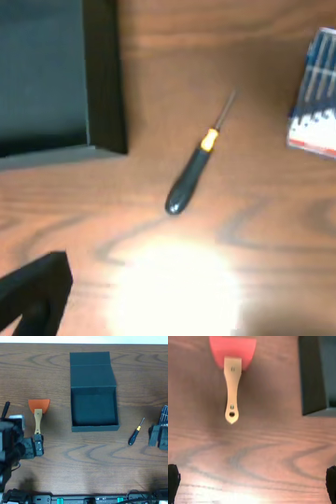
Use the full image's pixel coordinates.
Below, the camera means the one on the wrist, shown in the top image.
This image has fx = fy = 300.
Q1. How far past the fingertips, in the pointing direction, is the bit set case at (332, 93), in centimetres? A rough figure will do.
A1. around 25 cm

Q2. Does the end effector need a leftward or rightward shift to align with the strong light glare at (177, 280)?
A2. left

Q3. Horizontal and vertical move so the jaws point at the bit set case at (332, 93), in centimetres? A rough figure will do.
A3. right by 13 cm and up by 1 cm

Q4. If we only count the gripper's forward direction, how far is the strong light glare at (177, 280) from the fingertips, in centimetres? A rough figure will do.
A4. around 17 cm

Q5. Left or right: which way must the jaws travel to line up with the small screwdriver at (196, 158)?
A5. left

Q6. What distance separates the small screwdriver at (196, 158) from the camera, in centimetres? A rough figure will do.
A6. around 32 cm

